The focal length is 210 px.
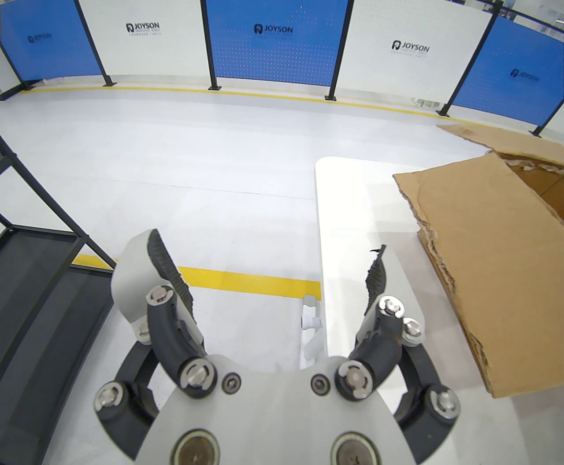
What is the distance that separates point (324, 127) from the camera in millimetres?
1986

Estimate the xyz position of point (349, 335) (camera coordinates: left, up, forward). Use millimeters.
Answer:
(-90, -118, 249)

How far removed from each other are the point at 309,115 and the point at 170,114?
137.2 centimetres

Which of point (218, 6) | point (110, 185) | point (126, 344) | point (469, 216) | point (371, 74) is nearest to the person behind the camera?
point (469, 216)

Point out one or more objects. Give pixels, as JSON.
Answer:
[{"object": "black rack", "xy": [39, 264]}]

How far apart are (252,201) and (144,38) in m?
2.41

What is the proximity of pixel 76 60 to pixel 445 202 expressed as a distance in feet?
12.49

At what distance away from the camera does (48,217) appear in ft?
3.87

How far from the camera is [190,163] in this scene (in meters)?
1.54

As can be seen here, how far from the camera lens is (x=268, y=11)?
6.193ft

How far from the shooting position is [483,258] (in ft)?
0.58

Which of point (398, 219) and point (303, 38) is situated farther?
point (303, 38)

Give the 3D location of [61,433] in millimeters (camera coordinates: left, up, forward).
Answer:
(761, -702, 640)

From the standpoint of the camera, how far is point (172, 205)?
128.3cm

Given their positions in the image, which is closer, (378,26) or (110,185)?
(110,185)

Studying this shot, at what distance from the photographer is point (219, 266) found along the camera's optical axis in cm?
106.3

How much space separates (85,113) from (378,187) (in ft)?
9.09

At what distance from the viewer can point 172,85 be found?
2405mm
